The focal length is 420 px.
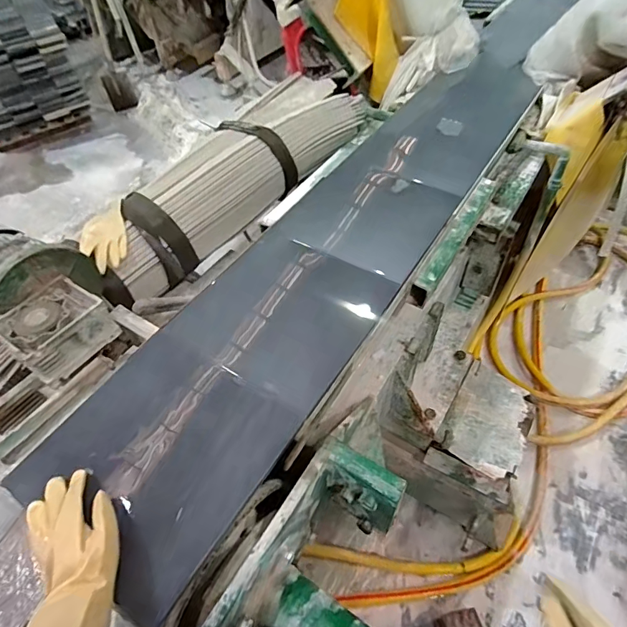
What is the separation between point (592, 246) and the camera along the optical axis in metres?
1.81

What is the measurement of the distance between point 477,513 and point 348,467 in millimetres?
601

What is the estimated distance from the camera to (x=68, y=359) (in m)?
0.71

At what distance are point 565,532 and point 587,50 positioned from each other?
4.357 feet

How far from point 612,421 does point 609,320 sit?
0.44m

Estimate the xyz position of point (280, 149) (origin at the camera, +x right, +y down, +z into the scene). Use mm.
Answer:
(-91, -457, 1175)

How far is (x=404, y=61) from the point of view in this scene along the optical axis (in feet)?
4.39

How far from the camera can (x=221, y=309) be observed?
2.504 feet

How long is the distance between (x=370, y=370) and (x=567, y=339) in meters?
1.12

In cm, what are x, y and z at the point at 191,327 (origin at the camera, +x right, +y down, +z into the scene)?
(-21.3, 2.4, 73.7)

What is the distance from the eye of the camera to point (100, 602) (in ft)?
1.43

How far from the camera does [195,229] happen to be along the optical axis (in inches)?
43.02

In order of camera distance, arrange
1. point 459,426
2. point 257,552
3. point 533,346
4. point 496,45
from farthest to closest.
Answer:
point 533,346 → point 496,45 → point 459,426 → point 257,552

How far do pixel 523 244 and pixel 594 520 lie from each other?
0.86 metres

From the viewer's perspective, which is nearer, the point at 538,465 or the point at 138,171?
the point at 538,465

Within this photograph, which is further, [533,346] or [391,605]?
[533,346]

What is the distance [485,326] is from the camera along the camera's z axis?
1558 mm

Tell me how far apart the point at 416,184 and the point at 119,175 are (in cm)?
201.8

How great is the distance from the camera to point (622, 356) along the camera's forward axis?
5.093ft

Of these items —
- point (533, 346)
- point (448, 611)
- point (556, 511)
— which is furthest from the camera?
point (533, 346)

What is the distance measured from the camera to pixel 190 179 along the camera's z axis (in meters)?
1.11

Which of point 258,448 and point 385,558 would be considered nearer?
point 258,448

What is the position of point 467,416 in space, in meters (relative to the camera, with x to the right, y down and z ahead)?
(0.375, 0.249, 1.027)
